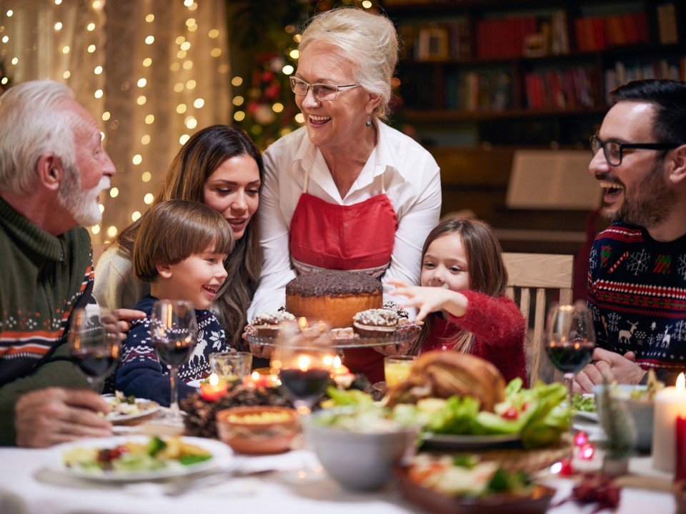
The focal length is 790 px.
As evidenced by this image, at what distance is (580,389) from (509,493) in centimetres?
102

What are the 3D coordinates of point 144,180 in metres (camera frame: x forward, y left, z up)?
(4.69, 1.18, 0.45)

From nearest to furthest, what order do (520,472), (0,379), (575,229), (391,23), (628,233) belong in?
(520,472) < (0,379) < (628,233) < (391,23) < (575,229)

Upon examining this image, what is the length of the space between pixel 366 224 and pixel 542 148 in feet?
13.0

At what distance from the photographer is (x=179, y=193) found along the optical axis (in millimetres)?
2695

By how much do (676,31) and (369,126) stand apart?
386 cm

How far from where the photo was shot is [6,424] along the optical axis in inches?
56.4

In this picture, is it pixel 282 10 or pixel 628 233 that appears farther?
pixel 282 10

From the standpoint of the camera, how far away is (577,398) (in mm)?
1754

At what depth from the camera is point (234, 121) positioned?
557 cm

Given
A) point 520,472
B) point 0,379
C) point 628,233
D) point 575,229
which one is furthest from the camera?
point 575,229

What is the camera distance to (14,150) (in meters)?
1.69

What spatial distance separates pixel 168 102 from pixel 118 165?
0.65m

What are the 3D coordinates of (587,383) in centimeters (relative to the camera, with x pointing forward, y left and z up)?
(197, -61, -32)

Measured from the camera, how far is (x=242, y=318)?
2721 mm

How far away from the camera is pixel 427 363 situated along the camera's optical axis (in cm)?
138

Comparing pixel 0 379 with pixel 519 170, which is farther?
pixel 519 170

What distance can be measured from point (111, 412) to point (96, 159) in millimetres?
590

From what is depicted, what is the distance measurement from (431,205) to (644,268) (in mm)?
851

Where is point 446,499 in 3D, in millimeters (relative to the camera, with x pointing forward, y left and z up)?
(1074, -140, -330)

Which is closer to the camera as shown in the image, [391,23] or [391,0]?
[391,23]

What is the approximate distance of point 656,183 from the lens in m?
2.26

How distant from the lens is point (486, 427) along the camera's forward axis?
1278mm
